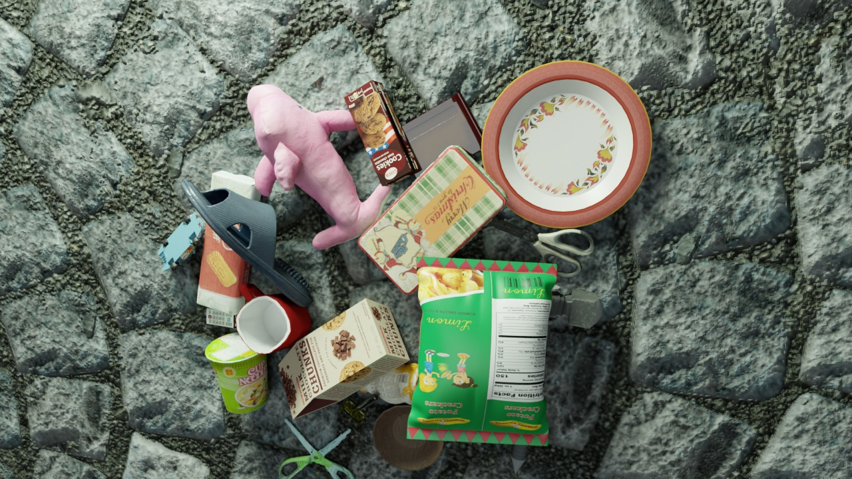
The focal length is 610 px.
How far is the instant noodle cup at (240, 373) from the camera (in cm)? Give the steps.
Endpoints: (227, 334), (256, 409)
True size ≈ 13.2 cm
Size in the image = √((256 - 227)² + (409 - 334)²) = 80 px
Distance from the camera = focal length × true size / size in the image = 610 × 13.2 / 80 = 100.7 cm
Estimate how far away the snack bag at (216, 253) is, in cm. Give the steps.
Endpoints: (237, 174), (220, 311)
True size ≈ 22.1 cm
Size in the image = √((237 - 220)² + (311 - 174)²) = 138 px
Distance from the camera = focal length × true size / size in the image = 610 × 22.1 / 138 = 97.7 cm
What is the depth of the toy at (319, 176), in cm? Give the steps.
Endpoints: (261, 84), (346, 241)
True size ≈ 25.7 cm
Size in the image = √((346 - 261)² + (241 - 84)²) = 179 px
Distance from the camera = focal length × true size / size in the image = 610 × 25.7 / 179 = 87.6 cm
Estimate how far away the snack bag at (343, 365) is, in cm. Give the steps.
Endpoints: (284, 389), (396, 324)
True size ≈ 20.1 cm
Size in the image = √((396 - 284)² + (389 - 324)²) = 129 px
Distance from the camera = focal length × true size / size in the image = 610 × 20.1 / 129 = 95.0 cm
